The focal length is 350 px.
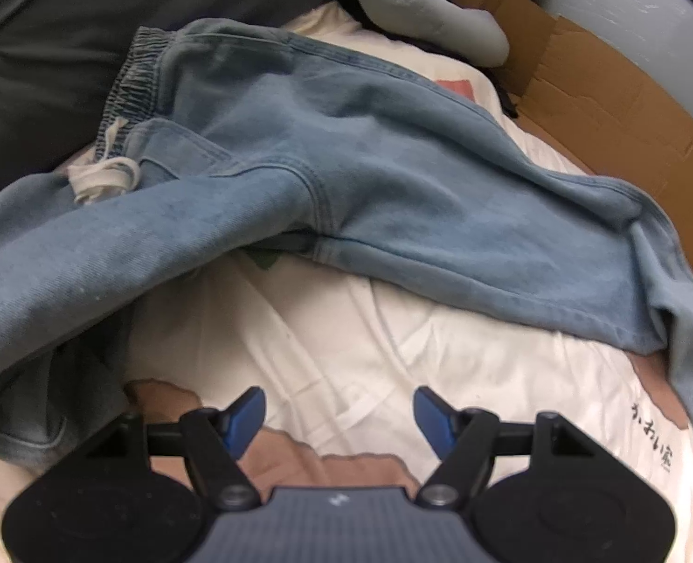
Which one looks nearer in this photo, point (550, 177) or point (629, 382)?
point (629, 382)

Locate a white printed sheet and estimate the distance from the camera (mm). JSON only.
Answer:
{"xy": [342, 337], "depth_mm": 212}

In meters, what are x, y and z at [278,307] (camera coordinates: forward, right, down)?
(0.214, -0.042, 0.016)

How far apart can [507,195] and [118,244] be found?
33.4cm

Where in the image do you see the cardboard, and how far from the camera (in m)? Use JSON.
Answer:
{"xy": [598, 104], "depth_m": 0.415}

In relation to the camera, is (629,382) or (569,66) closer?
(629,382)

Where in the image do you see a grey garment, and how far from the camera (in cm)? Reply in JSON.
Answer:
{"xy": [426, 16], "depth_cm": 35.9}

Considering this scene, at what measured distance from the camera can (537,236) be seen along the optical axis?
30.1 centimetres

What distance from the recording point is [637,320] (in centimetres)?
27.7

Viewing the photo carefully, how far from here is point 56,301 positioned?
10.1 centimetres

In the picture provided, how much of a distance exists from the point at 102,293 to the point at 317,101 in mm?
279

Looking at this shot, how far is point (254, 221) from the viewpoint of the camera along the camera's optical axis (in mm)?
168

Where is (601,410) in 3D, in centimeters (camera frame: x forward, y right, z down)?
(22.6, 22.1, 10.5)

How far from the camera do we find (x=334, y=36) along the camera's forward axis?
14.70 inches

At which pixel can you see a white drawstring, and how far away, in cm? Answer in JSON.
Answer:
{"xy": [104, 179], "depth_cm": 18.8}

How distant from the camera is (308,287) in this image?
0.225 m

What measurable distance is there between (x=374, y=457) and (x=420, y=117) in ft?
0.983

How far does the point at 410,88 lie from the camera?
31.0 centimetres

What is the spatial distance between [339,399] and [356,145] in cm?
17.6

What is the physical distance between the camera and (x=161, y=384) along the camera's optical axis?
0.180 m
